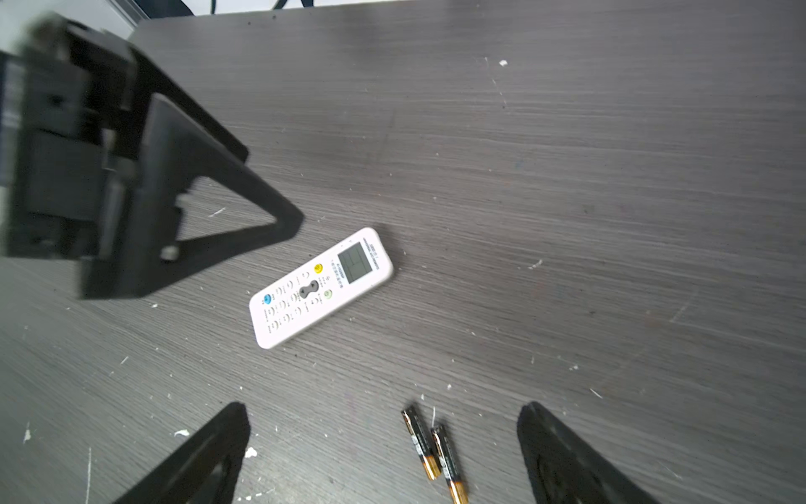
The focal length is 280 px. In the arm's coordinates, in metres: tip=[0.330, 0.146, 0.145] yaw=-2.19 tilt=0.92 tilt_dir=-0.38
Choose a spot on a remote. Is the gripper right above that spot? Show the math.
Remote: pixel (348, 270)
Where the gripper would land: (434, 401)
Offset right in the image: about -0.063 m
Offset up in the image: about 0.095 m
Image right, in the arm's axes = (cos(yaw), sin(yaw)) = (cos(-2.19), sin(-2.19)) = (-0.580, -0.814)
Image up, in the arm's axes = (-sin(yaw), cos(yaw)) = (0.814, -0.580)
Move = offset right * image right + offset up * image up = -0.063 * (-0.580, -0.814) + 0.095 * (0.814, -0.580) = (0.114, -0.004) m
Target = tip + move = (0.330, 0.146) + (0.114, -0.004) = (0.444, 0.142) m
Distance to move = sqrt(0.114^2 + (-0.004)^2) = 0.114 m
Lined up (within 0.02 m)? 0.114 >= 0.02, so no
